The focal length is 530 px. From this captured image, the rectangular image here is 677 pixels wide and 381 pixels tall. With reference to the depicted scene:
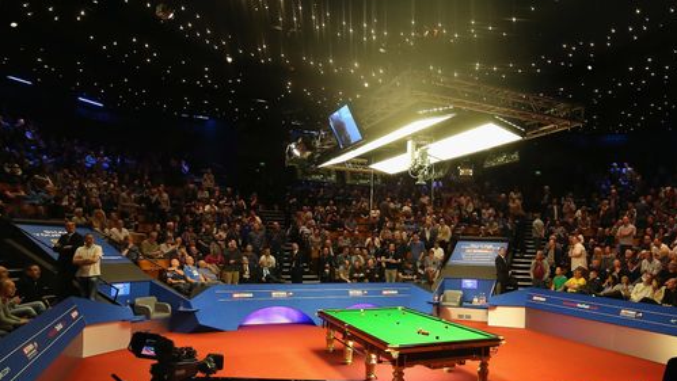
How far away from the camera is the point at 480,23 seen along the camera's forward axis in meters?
11.3

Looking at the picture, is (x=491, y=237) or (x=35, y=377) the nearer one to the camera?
(x=35, y=377)

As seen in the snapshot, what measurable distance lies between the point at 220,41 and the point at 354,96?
490cm

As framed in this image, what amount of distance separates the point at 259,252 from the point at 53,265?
18.0 ft

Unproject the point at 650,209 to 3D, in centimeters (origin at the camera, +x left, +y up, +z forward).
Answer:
(-888, -55, 1410)

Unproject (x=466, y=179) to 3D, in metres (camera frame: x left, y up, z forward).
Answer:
(-5.54, 0.47, 22.53)

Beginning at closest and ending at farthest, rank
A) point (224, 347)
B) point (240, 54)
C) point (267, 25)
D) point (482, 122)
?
point (482, 122) → point (224, 347) → point (267, 25) → point (240, 54)

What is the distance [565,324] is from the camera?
1053 centimetres

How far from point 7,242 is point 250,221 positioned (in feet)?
21.1

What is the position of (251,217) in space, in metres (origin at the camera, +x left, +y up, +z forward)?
(2.64, -0.84, 17.04)

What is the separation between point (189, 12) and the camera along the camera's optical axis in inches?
468

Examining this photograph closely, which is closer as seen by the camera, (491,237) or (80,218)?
(80,218)

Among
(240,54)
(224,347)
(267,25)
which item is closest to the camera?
(224,347)

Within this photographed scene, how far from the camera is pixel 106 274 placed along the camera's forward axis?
10.9 metres

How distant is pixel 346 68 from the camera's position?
46.8ft

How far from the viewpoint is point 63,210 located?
1297cm

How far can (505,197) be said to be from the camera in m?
19.3

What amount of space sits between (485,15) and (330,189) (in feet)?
42.2

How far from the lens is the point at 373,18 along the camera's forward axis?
11.0 m

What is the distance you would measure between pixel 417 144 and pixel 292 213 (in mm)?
12599

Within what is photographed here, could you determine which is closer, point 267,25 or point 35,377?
point 35,377

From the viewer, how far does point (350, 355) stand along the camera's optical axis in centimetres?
867

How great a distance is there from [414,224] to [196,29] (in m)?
8.90
